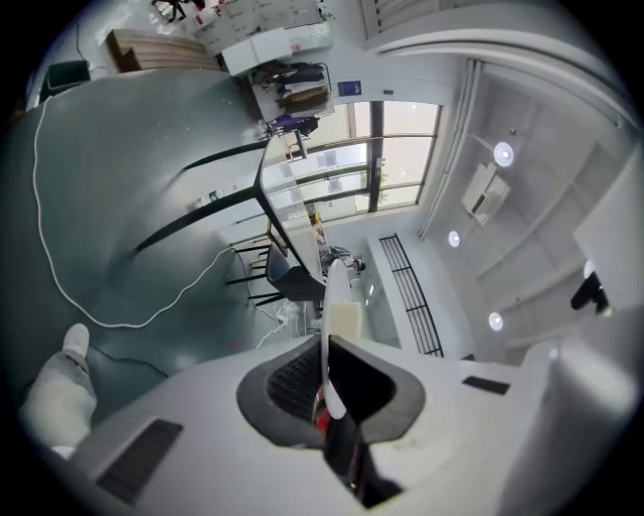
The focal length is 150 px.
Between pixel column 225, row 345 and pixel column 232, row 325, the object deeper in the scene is pixel column 232, row 325.
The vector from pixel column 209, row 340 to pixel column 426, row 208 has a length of 671.5 cm.
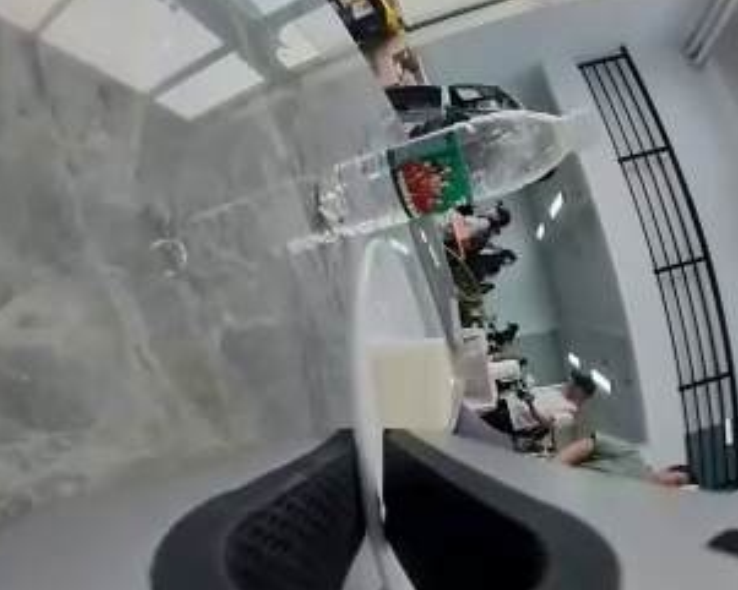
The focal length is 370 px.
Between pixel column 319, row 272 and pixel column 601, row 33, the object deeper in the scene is pixel column 601, row 33.
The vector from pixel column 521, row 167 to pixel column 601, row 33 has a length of 550.7 cm.
